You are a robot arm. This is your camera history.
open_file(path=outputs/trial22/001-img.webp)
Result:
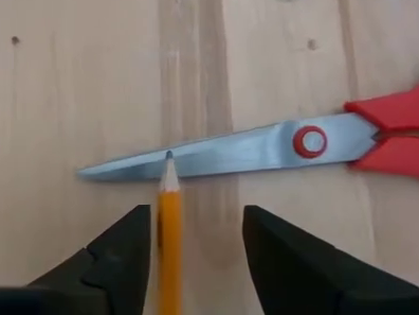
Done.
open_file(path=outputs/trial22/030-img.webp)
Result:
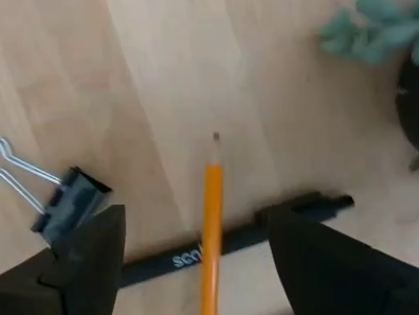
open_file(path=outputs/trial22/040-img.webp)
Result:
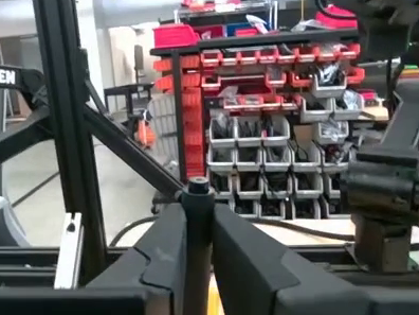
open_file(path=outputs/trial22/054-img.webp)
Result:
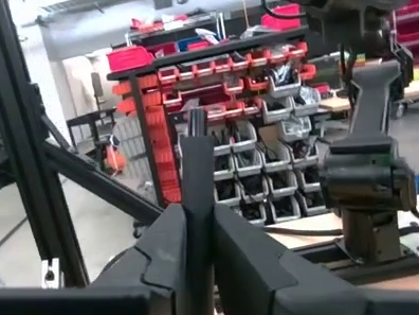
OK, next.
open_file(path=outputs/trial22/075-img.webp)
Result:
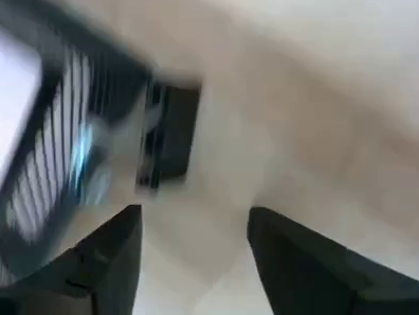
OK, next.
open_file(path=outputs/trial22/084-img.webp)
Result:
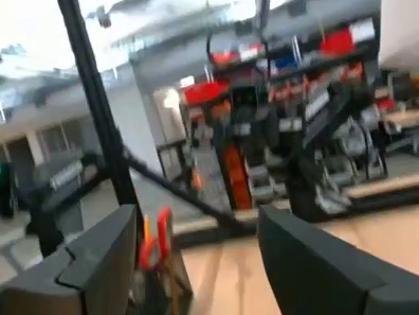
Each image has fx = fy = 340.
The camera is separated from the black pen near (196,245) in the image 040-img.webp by 100 millimetres.
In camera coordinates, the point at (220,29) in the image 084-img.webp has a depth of 4864 millimetres.
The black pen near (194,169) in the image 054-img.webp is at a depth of 101 millimetres.
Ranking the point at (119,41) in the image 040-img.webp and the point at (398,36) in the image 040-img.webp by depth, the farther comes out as the point at (119,41) in the image 040-img.webp.
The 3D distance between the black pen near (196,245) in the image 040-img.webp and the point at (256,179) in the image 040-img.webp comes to 1984 millimetres.
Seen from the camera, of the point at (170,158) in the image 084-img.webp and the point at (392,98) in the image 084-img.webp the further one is the point at (170,158) in the image 084-img.webp.
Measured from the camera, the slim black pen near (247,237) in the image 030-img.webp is 154 millimetres away.
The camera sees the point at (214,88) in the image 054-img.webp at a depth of 2032 millimetres.
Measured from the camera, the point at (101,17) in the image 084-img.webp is 4276 millimetres away.
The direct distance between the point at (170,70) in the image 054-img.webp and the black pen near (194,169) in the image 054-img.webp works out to 1996 millimetres.
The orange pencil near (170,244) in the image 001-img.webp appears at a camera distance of 105 millimetres.
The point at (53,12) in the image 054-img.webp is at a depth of 4154 millimetres.
